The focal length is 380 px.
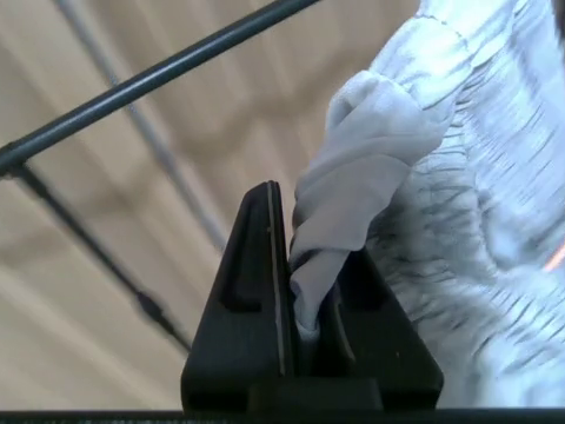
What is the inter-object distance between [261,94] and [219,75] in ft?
0.274

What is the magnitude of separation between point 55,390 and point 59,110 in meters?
0.764

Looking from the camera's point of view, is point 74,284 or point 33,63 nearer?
point 33,63

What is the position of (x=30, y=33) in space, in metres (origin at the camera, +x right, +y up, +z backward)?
(-0.374, 0.264, -0.543)

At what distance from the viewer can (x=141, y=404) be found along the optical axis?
3.790 ft

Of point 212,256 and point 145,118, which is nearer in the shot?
point 145,118

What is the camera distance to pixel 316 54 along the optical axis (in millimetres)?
701

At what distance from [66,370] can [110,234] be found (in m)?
0.470

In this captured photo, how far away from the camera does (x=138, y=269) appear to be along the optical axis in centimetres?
82.7

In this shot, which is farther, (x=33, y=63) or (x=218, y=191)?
(x=218, y=191)

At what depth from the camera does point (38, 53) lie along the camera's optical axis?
1.846 ft

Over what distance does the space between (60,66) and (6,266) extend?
40.8cm

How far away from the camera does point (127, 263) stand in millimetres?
805

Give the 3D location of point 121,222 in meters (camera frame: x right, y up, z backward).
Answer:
(-0.330, -0.020, -0.770)

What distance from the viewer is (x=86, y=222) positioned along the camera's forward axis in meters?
0.716

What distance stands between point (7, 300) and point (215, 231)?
0.486m

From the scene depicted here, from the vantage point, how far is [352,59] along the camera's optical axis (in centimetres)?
73.4

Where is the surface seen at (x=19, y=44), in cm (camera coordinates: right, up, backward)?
(-39.8, 25.4, -55.4)

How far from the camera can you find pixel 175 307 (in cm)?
93.7

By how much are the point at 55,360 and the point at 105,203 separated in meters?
0.503

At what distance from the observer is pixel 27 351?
885 millimetres
